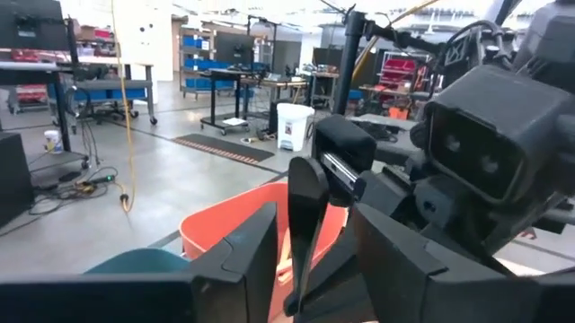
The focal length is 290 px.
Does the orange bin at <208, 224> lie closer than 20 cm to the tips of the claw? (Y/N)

N

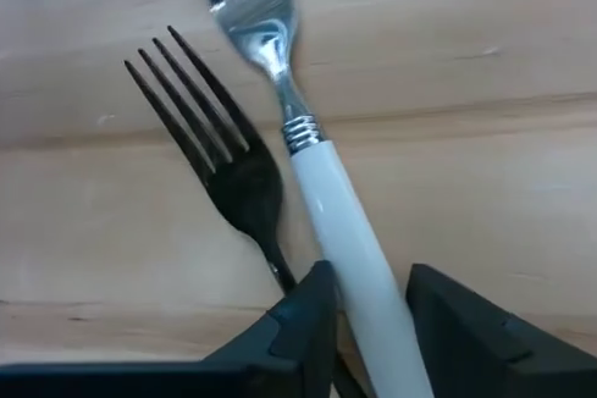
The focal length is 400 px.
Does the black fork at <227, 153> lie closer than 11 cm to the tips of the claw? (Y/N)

Y

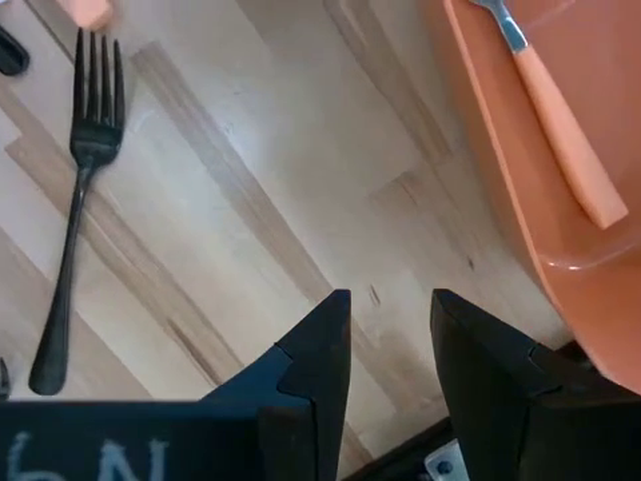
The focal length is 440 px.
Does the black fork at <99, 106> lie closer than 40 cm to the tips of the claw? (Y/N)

Y

